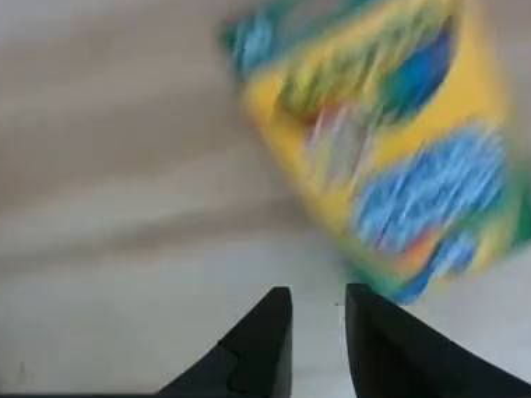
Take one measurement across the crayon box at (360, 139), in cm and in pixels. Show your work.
Actual size ≈ 7.5 cm
Edge pixels: (284, 169), (503, 85)
Apparent size = √((503 − 284)² + (169 − 85)²) = 235 px
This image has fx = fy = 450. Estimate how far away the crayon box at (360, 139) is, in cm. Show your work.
Distance from the camera = focal length × actual size ÷ apparent size = 450 × 7.5 ÷ 235 = 14.4 cm
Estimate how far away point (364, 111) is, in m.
0.14
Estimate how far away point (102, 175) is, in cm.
17.7
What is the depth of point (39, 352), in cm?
20.5
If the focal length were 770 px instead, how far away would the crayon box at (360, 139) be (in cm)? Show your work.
Distance from the camera = focal length × actual size ÷ apparent size = 770 × 7.5 ÷ 235 = 24.6 cm
